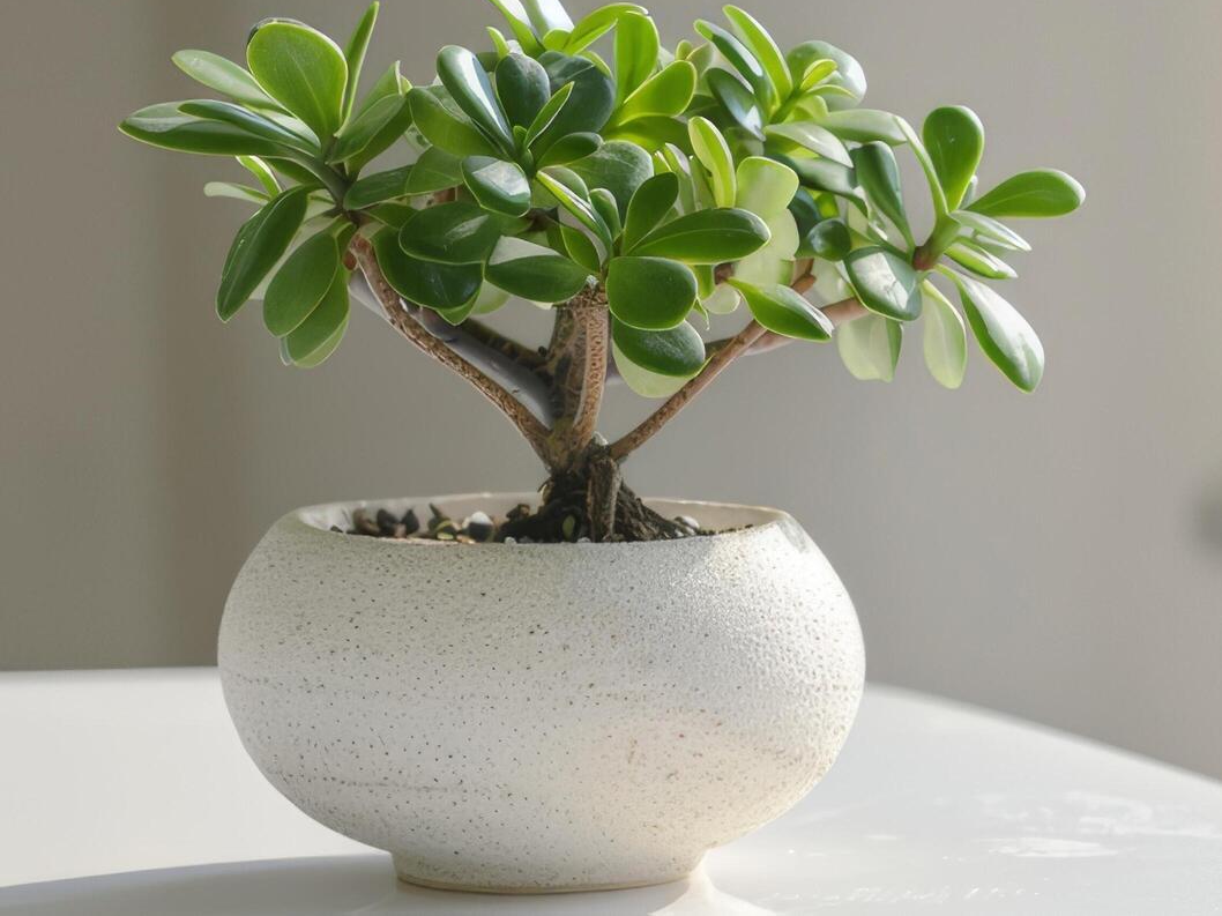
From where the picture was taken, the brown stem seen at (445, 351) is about six hundred fifty-three millimetres away.
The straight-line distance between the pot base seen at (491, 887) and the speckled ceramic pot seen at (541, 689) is sixty-six millimetres.
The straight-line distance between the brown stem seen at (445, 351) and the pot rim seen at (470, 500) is sixty-four millimetres.
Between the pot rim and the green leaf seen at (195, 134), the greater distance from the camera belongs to the pot rim.
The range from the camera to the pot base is six hundred thirty-eight millimetres.
